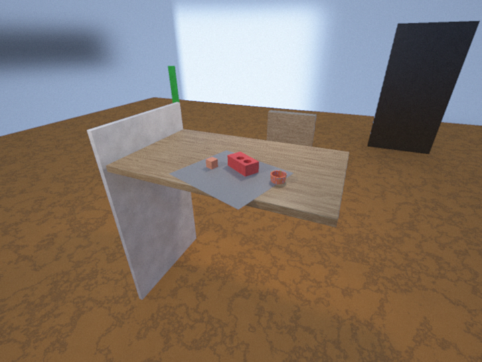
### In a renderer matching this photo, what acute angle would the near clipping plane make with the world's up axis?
29 degrees

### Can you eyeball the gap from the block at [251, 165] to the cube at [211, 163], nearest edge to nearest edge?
3.8cm

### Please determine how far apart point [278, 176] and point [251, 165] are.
10.2cm

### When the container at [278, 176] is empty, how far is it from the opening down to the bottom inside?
2.4cm

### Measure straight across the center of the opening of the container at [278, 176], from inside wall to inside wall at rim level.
4.6cm

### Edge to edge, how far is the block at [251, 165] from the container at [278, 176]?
6.2cm

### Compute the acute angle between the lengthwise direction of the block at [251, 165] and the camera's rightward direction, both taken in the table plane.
55 degrees

